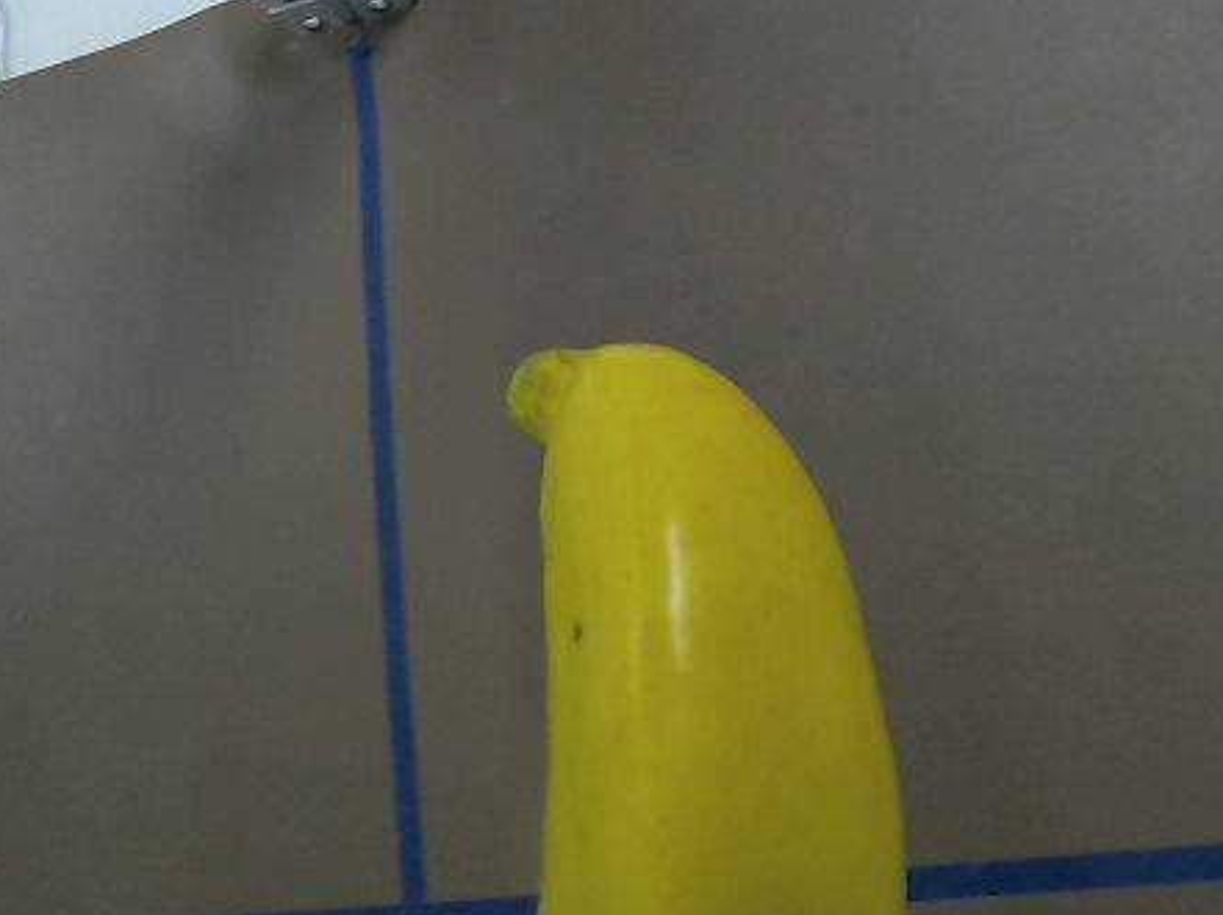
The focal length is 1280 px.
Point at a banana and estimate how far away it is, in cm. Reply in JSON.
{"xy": [725, 869], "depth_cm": 13.4}
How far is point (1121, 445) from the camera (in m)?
0.413
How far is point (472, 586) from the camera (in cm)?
47.7
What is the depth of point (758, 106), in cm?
49.3
